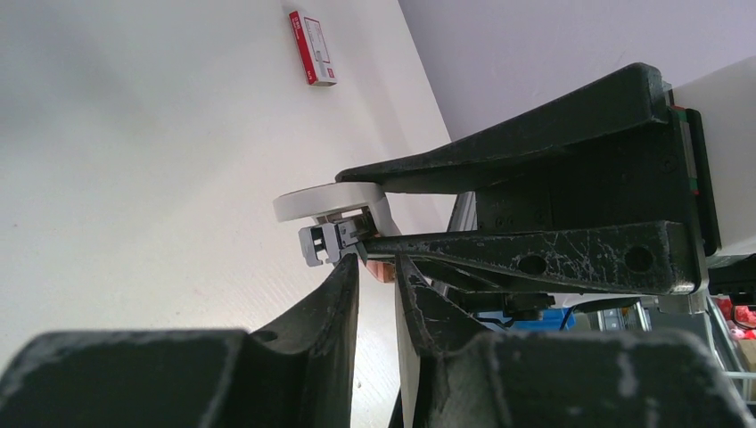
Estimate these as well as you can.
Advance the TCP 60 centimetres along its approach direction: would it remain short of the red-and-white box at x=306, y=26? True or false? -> false
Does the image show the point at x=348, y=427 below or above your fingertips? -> below
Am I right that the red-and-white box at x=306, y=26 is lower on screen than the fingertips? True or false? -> false
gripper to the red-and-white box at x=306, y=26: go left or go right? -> left
